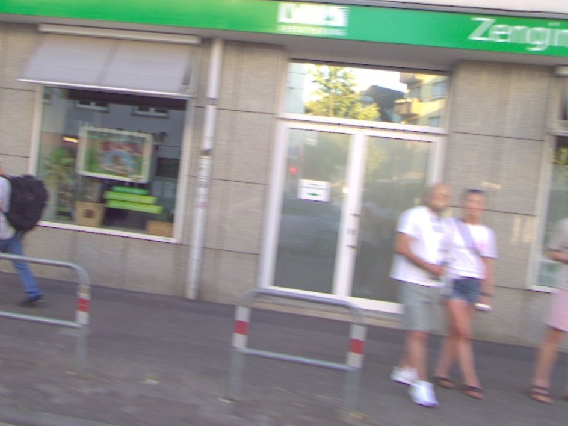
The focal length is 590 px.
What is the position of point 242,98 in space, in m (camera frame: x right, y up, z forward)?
(-0.54, 1.41, 7.55)

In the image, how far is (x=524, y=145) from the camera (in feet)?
24.4

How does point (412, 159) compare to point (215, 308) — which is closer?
point (215, 308)

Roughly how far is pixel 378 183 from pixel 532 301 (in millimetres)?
2284

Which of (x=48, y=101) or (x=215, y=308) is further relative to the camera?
(x=48, y=101)

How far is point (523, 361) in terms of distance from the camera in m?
6.74

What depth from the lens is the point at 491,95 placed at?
24.4 ft

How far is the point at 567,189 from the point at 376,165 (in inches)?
87.7

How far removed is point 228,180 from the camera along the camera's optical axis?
7578 millimetres

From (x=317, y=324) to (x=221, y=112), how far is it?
2.81 metres

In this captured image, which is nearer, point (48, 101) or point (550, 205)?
point (550, 205)

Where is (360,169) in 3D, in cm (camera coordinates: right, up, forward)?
(97, 54, 787)

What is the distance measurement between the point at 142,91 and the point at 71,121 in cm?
960

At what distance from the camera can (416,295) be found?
5218mm

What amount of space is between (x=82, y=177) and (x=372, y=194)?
168 inches

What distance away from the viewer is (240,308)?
7439 mm

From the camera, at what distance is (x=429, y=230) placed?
527cm

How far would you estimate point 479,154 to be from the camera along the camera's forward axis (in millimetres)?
7451

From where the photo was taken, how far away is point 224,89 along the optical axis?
7.56 meters

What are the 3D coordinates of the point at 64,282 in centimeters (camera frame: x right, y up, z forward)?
(-289, -88, 755)

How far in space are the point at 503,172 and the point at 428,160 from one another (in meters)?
0.89
